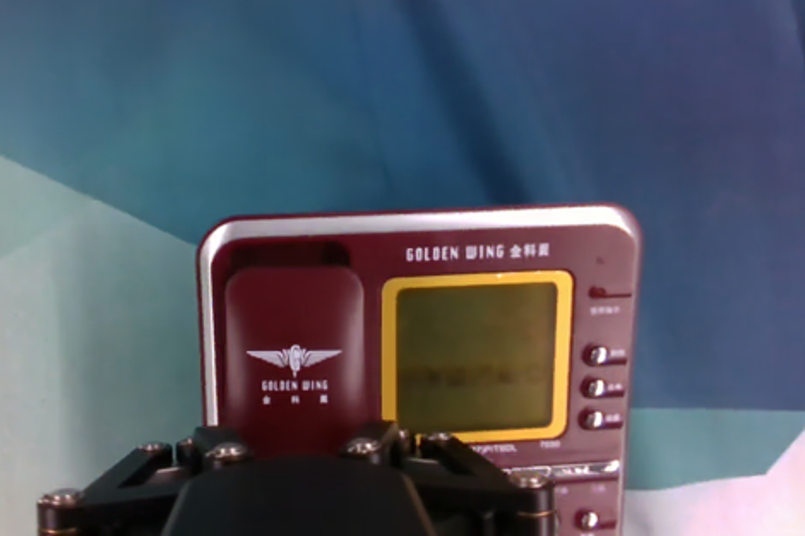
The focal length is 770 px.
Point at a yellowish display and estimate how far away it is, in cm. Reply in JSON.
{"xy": [475, 327], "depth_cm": 29.4}
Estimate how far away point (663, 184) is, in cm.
36.8
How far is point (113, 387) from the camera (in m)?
0.342
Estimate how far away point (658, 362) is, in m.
0.366
